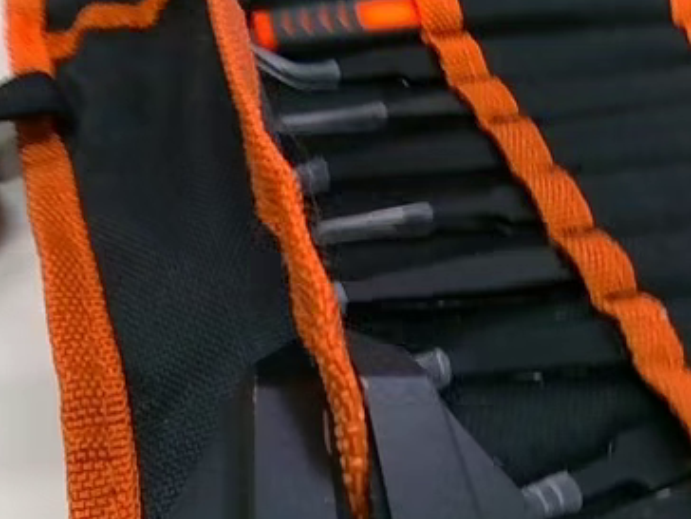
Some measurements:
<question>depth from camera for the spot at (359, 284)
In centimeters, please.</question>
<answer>approx. 13.8 centimeters</answer>
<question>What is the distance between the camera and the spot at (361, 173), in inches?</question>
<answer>approx. 6.1 inches</answer>
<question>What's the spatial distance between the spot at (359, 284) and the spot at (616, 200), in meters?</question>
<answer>approx. 0.061 meters</answer>
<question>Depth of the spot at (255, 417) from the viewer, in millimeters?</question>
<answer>approx. 68 millimeters</answer>
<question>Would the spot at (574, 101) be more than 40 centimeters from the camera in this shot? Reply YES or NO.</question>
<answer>NO</answer>
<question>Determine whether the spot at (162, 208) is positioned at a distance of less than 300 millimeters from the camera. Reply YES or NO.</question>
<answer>YES</answer>
